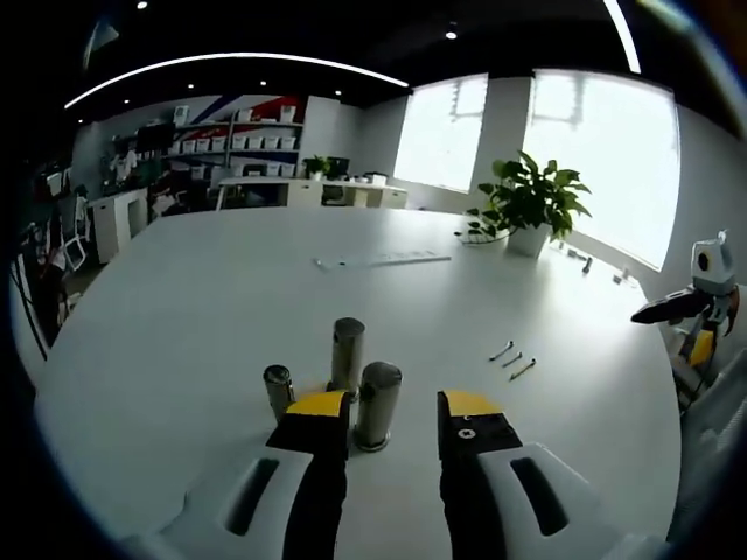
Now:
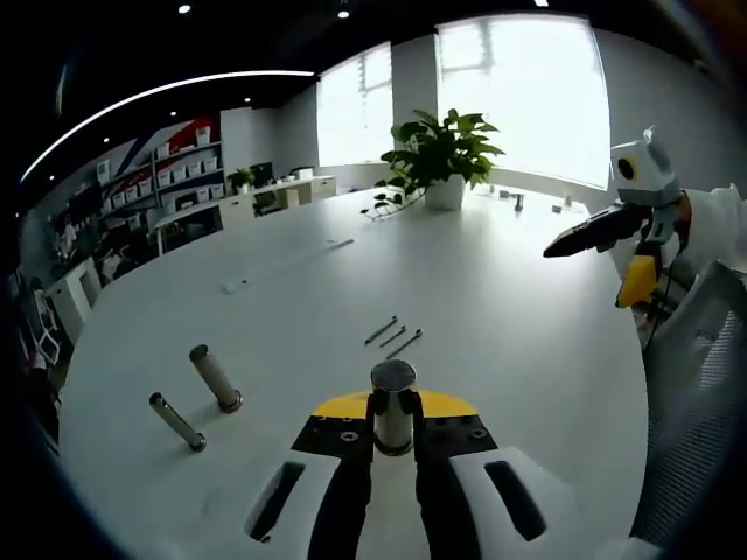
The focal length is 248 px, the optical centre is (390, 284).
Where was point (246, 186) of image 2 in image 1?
[320, 174]
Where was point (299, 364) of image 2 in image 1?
[421, 366]
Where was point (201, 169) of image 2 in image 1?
[277, 145]
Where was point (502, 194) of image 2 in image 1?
[570, 253]
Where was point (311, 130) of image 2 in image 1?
[393, 139]
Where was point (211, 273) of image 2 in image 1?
[296, 243]
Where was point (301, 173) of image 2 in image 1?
[375, 178]
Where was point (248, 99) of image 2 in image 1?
[338, 92]
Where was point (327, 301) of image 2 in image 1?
[439, 310]
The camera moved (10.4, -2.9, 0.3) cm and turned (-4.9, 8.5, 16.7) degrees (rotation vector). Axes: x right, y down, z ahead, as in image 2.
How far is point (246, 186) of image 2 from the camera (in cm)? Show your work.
In image 1: (320, 174)
Lens distortion: too large to triangulate
Depth ≈ 256.5 cm
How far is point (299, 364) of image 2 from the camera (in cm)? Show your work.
In image 1: (421, 366)
Lens distortion: too large to triangulate
Depth ≈ 22.4 cm
